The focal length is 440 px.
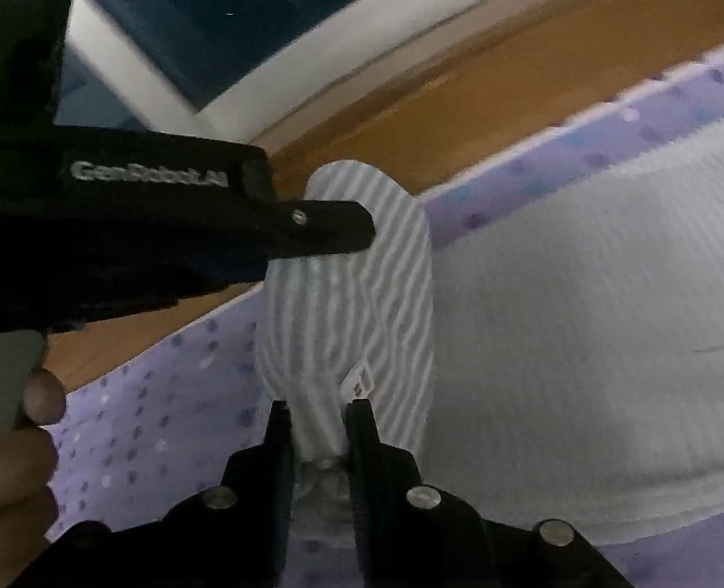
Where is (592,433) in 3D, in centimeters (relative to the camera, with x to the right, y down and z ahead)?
(7.4, 4.3, 12.1)

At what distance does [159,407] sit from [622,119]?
1.119 ft

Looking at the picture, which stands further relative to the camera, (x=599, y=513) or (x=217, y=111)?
(x=217, y=111)

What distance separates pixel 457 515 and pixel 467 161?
0.206 m

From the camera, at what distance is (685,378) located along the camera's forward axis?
11.0cm

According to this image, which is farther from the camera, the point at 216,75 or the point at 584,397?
the point at 216,75

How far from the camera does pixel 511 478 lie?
128mm

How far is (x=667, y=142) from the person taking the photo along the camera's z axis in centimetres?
17.1

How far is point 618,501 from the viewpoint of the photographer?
103mm

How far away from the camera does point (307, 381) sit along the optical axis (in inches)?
4.51

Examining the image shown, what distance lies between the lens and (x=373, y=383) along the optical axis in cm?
13.1

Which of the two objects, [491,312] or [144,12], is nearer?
[491,312]

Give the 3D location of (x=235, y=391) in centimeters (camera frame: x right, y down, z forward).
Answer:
(-7.2, 5.6, 24.1)

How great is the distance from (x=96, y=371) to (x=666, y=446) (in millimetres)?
430

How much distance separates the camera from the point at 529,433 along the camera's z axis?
0.135m

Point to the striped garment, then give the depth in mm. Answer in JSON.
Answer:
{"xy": [629, 333], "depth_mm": 132}

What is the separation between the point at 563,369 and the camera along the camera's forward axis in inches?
5.56

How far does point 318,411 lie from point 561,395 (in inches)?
3.30
